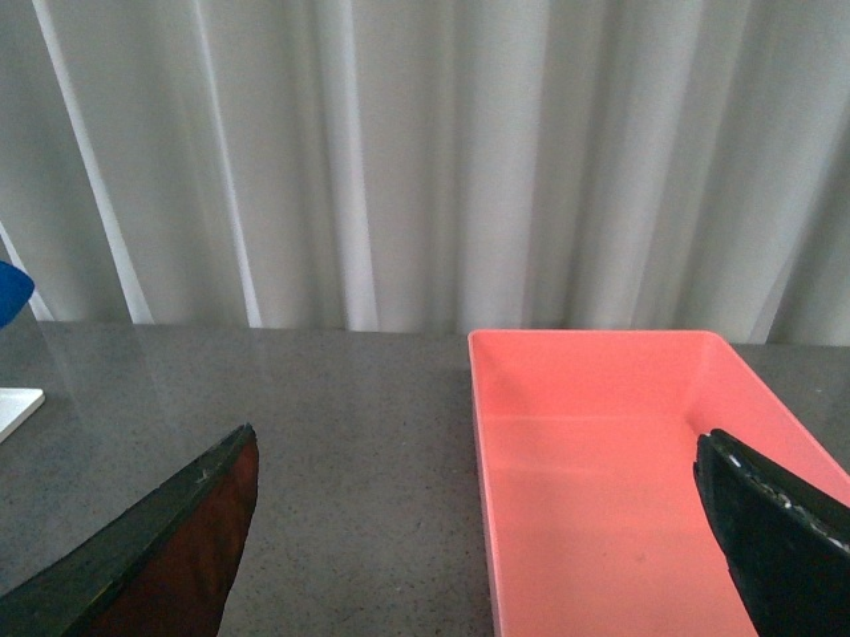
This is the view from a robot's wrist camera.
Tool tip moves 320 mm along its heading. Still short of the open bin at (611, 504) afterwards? no
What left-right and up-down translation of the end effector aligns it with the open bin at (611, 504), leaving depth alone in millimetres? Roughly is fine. 148 mm right; 284 mm down
